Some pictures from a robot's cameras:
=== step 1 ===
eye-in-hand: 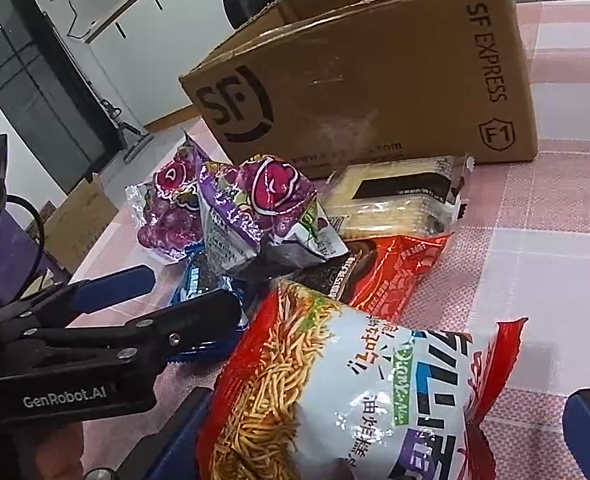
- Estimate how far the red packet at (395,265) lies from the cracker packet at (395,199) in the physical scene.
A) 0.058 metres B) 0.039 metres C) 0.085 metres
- A)
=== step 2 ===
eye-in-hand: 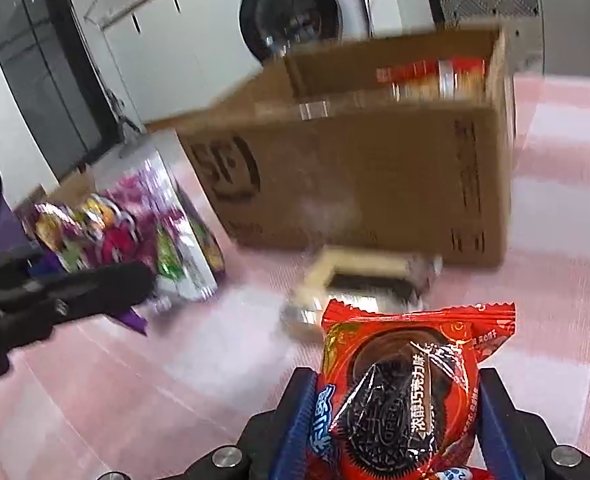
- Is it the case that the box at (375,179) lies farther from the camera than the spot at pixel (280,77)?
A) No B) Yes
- A)
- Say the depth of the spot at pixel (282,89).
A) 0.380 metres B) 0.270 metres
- A)
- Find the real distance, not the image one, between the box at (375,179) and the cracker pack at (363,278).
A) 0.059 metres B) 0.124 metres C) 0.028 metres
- A)
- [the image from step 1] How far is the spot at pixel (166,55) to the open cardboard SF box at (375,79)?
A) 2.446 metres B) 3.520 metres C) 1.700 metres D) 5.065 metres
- A)
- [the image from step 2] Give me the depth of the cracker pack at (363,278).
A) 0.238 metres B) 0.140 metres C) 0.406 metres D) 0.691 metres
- A)
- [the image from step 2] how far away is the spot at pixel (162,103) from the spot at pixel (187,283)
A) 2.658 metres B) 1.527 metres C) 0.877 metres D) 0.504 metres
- A)
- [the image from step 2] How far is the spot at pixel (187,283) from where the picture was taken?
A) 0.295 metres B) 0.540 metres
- A)
